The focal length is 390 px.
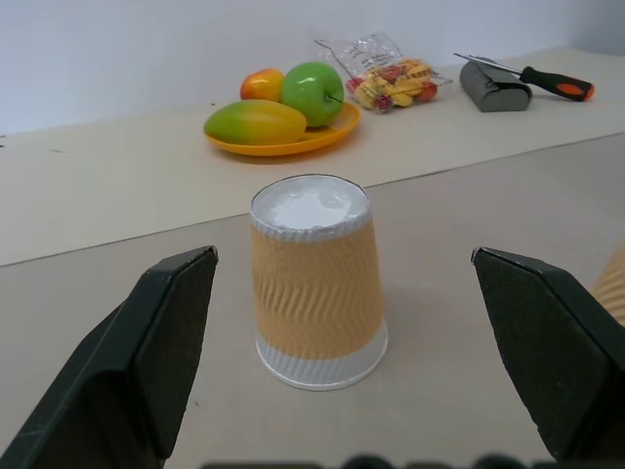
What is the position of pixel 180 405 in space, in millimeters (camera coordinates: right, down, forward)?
(-26, 33, 75)

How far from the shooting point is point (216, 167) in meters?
0.423

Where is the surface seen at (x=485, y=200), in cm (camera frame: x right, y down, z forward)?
(14.4, -3.0, 31.6)

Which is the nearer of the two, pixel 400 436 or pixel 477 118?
pixel 400 436

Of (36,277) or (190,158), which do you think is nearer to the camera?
(36,277)

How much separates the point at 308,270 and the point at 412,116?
41.5 cm

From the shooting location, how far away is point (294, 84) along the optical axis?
1.462 feet

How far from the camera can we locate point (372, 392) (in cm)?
18.1

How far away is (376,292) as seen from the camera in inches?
6.97

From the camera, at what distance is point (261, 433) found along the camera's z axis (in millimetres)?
168

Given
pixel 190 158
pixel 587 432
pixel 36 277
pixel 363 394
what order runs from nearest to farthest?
pixel 587 432
pixel 363 394
pixel 36 277
pixel 190 158

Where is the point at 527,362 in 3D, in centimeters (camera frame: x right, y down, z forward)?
(4.4, 2.6, 7.8)

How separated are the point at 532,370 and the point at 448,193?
0.895 feet

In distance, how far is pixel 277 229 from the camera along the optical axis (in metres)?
0.154

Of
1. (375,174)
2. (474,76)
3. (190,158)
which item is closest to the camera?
(375,174)

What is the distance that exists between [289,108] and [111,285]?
0.260m

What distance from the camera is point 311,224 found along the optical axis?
6.07 inches

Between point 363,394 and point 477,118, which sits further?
point 477,118

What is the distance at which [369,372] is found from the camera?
7.46 inches

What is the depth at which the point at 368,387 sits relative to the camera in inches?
7.22

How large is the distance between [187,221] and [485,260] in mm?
276

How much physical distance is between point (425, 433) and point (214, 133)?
373 mm

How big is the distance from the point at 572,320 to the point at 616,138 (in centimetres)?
45.2
